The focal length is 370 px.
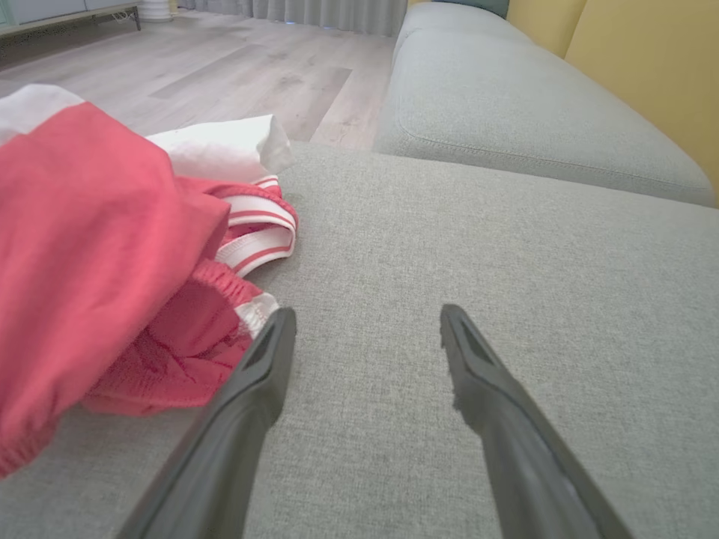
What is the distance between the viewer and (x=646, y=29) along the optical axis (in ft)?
2.890

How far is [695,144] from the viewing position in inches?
26.24

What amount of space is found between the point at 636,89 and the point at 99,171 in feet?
3.762

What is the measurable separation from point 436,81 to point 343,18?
3.074m

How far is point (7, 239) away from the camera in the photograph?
0.393ft

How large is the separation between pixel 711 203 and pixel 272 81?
1.821m

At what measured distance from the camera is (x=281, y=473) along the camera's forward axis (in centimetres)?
15.0

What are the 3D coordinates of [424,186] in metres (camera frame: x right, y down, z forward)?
(0.061, -0.078, 0.345)

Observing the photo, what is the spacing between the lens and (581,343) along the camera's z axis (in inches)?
8.14

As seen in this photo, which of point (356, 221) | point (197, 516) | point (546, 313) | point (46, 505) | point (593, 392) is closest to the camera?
point (197, 516)

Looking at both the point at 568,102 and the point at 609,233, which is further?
the point at 568,102

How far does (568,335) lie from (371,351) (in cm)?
11.8

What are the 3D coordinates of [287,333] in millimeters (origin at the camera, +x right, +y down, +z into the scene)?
(-19, 17, 95)

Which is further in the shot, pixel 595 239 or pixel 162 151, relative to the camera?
pixel 595 239

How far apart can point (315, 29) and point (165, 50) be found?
57.43 inches

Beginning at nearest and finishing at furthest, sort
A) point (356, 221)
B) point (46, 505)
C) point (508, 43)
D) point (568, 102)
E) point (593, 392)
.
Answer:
1. point (46, 505)
2. point (593, 392)
3. point (356, 221)
4. point (568, 102)
5. point (508, 43)

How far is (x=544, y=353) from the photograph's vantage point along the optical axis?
200 mm

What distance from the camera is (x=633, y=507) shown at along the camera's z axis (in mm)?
146

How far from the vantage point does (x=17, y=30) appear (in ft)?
5.381

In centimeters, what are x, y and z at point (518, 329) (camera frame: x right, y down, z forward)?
(9.4, 3.5, 21.2)

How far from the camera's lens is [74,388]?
112 mm

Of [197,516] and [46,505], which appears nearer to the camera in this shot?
[197,516]

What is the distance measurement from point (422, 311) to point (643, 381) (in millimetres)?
126
